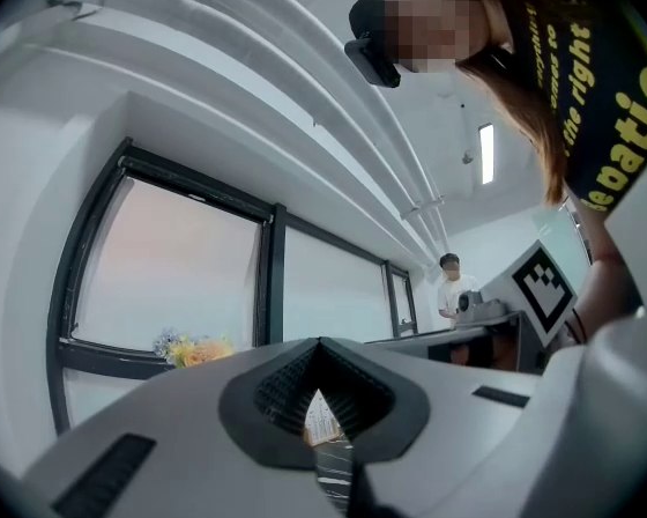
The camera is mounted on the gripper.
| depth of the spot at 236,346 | 0.694 m |
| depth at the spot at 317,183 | 0.981 m |
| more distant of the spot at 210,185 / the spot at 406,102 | The spot at 406,102 |
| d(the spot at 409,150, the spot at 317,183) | 0.604 m |
